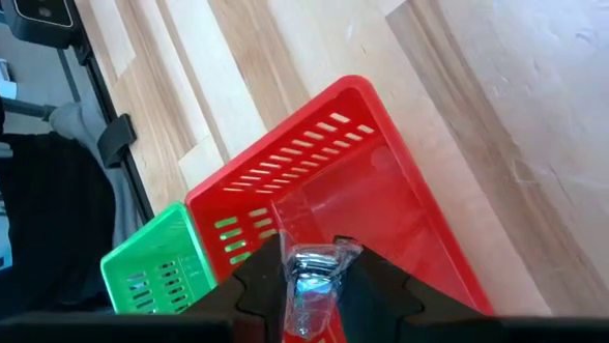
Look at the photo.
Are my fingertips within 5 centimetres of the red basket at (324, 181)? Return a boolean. false
